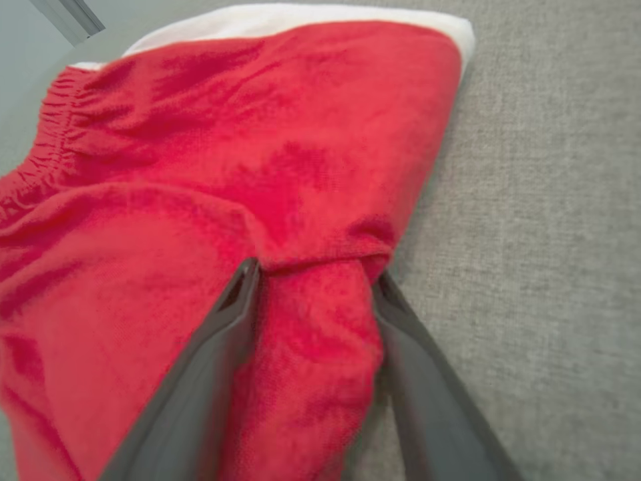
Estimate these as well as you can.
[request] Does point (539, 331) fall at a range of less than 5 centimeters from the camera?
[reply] no
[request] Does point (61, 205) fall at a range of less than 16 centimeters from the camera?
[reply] yes
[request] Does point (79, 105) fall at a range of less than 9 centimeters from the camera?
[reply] no
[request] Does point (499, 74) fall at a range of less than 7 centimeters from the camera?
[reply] no
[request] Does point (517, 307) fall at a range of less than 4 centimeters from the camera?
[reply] no
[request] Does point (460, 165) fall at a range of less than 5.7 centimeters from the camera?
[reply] no
